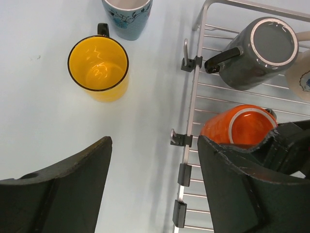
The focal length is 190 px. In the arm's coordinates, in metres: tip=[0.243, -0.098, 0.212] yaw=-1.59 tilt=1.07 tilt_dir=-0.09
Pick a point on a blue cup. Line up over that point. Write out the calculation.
Blue cup: pixel (127, 14)
Going straight down, the gripper lands at: (143, 148)
Gap right in the picture ≈ -0.030 m
Gap up in the picture ≈ 0.195 m
Picture right, in the arm's axes = (cos(yaw), sin(yaw)) = (cos(-1.59), sin(-1.59)) = (-0.019, -1.000)
Picture up, in the arm's axes = (-sin(yaw), cos(yaw)) = (1.000, -0.019)
Move = gap right × picture right + gap up × picture up = -0.030 × (-0.019, -1.000) + 0.195 × (1.000, -0.019) = (0.196, 0.026) m
Goal = tip + move = (0.243, -0.098) + (0.196, 0.026) = (0.439, -0.072) m
Distance to move = √(0.196² + 0.026²) = 0.198 m
Lined up before the move (within 0.02 m)? 0.198 ≥ 0.02, so no
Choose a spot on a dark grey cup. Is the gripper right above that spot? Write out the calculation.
Dark grey cup: pixel (261, 51)
Going straight down, the gripper lands at: (143, 148)
Gap right in the picture ≈ 0.156 m
Gap up in the picture ≈ 0.126 m
Picture right, in the arm's axes = (cos(yaw), sin(yaw)) = (cos(-1.59), sin(-1.59)) = (-0.019, -1.000)
Picture up, in the arm's axes = (-sin(yaw), cos(yaw)) = (1.000, -0.019)
Move = gap right × picture right + gap up × picture up = 0.156 × (-0.019, -1.000) + 0.126 × (1.000, -0.019) = (0.123, -0.158) m
Goal = tip + move = (0.243, -0.098) + (0.123, -0.158) = (0.366, -0.256) m
Distance to move = √(0.123² + (-0.158)²) = 0.200 m
Lined up (within 0.02 m)? 0.200 ≥ 0.02, so no
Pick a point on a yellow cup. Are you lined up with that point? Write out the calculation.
Yellow cup: pixel (98, 68)
Going straight down, the gripper lands at: (143, 148)
Gap right in the picture ≈ -0.085 m
Gap up in the picture ≈ 0.145 m
Picture right, in the arm's axes = (cos(yaw), sin(yaw)) = (cos(-1.59), sin(-1.59)) = (-0.019, -1.000)
Picture up, in the arm's axes = (-sin(yaw), cos(yaw)) = (1.000, -0.019)
Move = gap right × picture right + gap up × picture up = -0.085 × (-0.019, -1.000) + 0.145 × (1.000, -0.019) = (0.147, 0.082) m
Goal = tip + move = (0.243, -0.098) + (0.147, 0.082) = (0.390, -0.016) m
Distance to move = √(0.147² + 0.082²) = 0.168 m
Lined up (within 0.02 m)? 0.168 ≥ 0.02, so no
